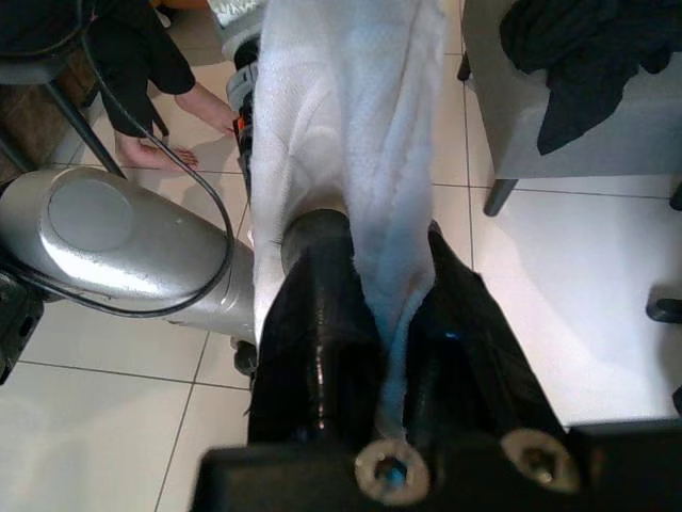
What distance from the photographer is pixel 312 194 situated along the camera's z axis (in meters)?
0.10

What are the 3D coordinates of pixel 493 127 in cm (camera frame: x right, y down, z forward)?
(30.8, -24.5, 85.6)

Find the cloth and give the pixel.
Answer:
(352, 138)

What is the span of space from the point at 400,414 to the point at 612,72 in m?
0.83

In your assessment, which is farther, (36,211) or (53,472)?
(53,472)

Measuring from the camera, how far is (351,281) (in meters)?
0.06

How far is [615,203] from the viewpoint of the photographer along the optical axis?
1009mm

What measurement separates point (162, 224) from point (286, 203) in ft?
0.73

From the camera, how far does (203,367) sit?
886 mm

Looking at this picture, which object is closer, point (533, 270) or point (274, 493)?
point (274, 493)

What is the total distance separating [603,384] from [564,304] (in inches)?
6.63

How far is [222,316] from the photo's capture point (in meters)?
0.35

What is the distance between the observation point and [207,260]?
1.056ft

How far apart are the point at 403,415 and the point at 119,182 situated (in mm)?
281

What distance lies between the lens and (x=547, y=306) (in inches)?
35.08

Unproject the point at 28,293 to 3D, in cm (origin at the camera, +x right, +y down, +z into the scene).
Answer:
(-19.3, 2.8, 26.0)

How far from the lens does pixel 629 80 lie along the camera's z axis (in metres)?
0.72

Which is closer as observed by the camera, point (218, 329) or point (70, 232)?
point (70, 232)
